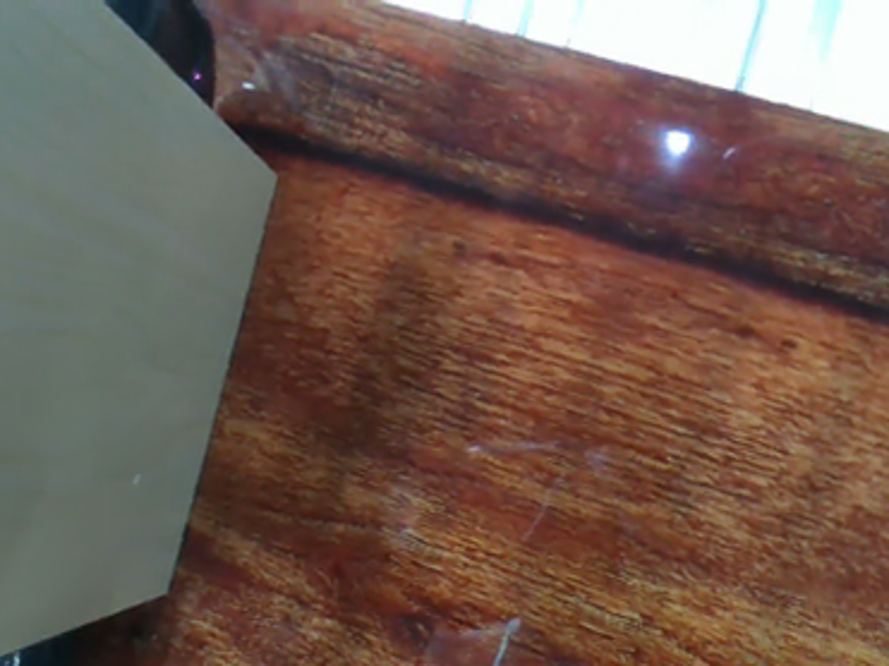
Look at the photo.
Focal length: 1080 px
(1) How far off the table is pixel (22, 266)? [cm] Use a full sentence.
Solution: Pixel (22, 266) is 16.6 cm above the table.
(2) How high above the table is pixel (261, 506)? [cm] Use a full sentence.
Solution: Relative to the table, the height of pixel (261, 506) is 0.0 cm.
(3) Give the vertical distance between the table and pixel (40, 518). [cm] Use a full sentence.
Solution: Pixel (40, 518) is 12.6 cm above the table.
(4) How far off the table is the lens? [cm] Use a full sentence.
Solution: The camera is 39.7 cm above the table.
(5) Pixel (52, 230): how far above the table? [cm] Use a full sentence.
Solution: Pixel (52, 230) is 15.6 cm above the table.
